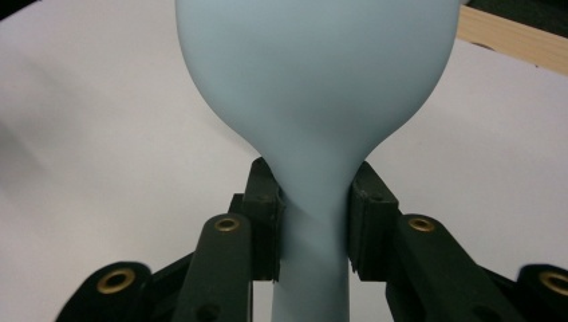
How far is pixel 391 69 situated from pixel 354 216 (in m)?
0.04

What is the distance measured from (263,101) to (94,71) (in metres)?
0.36

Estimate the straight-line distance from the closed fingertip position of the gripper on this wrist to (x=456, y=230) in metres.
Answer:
0.18

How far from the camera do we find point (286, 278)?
89 millimetres

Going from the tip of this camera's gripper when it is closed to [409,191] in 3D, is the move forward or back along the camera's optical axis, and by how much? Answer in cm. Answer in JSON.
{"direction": "forward", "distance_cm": 13.2}

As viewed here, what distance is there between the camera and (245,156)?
0.900ft

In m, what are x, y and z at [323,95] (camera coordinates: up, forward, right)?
(0.016, 0.072, 0.010)

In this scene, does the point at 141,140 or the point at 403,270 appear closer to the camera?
the point at 403,270

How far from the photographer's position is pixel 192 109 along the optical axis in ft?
1.01

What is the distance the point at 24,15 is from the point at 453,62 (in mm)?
571

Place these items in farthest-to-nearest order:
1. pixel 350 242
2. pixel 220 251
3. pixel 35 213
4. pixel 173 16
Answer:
pixel 173 16 > pixel 35 213 > pixel 350 242 > pixel 220 251

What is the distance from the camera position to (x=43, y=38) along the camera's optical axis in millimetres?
387

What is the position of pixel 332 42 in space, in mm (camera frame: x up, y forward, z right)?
(27, 66, 11)

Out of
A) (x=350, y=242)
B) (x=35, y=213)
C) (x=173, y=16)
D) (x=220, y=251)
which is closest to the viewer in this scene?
(x=220, y=251)

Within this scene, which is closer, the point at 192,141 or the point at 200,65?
the point at 200,65

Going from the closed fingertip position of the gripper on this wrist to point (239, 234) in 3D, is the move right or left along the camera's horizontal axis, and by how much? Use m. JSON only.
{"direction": "left", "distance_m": 0.019}

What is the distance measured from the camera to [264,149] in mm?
82

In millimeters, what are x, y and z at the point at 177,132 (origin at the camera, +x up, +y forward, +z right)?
(29, 294, -107)

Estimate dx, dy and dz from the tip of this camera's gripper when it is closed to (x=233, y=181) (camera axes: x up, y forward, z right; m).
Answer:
(-0.013, 0.150, -0.053)

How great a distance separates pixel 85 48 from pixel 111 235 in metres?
0.26

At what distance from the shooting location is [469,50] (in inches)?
12.40

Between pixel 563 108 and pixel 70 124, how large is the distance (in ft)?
1.61

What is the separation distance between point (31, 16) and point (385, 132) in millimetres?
547

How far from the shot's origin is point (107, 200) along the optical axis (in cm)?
26.3

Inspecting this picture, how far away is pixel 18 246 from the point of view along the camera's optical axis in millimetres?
248

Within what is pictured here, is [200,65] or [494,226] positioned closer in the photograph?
[200,65]

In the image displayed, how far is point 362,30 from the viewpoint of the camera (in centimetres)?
6.6
